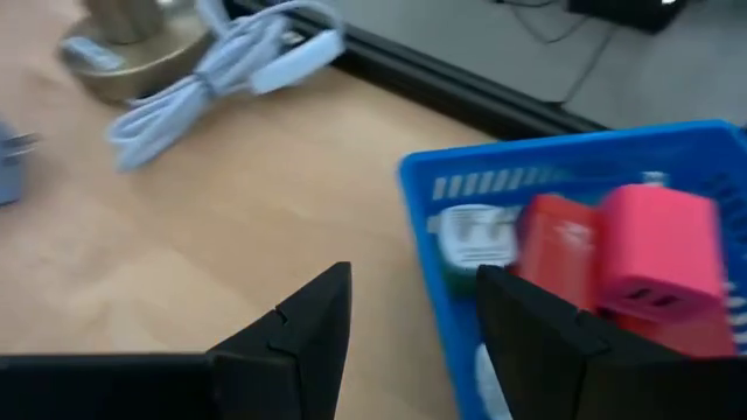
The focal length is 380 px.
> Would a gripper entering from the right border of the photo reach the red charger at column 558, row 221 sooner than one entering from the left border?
Yes
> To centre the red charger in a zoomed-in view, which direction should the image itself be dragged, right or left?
Left
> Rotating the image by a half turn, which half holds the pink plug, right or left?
Left
